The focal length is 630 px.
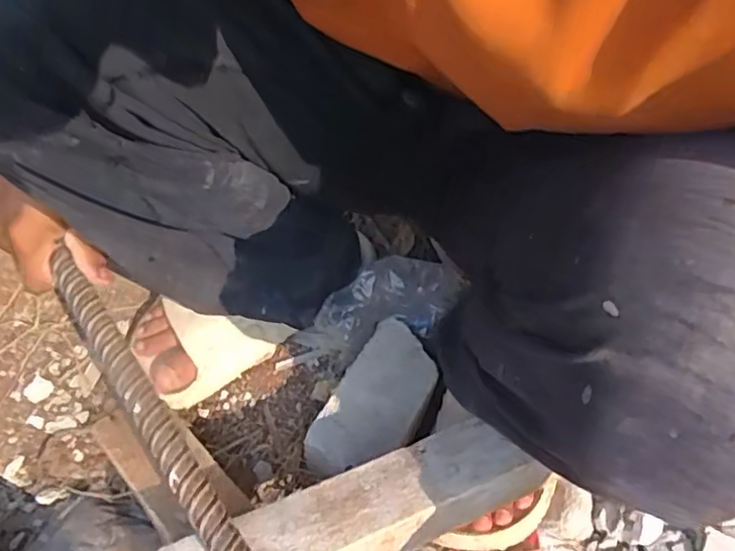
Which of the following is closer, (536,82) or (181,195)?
(536,82)

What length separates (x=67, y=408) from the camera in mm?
612

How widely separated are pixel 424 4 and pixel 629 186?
0.311 ft

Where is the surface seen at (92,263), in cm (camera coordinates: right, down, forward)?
(-22.4, -0.9, 51.2)

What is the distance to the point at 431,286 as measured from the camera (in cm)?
61.4

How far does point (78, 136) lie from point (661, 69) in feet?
0.863

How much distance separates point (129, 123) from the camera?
0.313 m

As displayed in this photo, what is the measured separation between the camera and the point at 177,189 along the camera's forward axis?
37.7 centimetres

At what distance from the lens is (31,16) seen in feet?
0.856

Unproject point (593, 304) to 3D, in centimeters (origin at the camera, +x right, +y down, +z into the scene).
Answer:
(7.2, 0.9, 20.1)

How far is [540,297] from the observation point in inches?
9.29

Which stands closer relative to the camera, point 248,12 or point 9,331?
point 248,12

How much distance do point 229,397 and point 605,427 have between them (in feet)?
1.568

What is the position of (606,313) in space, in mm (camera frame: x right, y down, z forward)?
(75, 12, 197)

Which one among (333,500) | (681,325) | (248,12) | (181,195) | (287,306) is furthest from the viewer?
(287,306)

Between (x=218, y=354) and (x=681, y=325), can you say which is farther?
(x=218, y=354)

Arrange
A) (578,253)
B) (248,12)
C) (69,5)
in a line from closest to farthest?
(578,253), (69,5), (248,12)

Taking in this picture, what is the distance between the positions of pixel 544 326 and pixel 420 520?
25.0 centimetres

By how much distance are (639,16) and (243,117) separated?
233 mm

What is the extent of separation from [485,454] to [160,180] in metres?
0.290

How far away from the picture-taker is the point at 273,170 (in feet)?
1.389

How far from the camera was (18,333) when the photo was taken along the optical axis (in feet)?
2.134

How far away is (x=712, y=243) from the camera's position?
0.188 metres
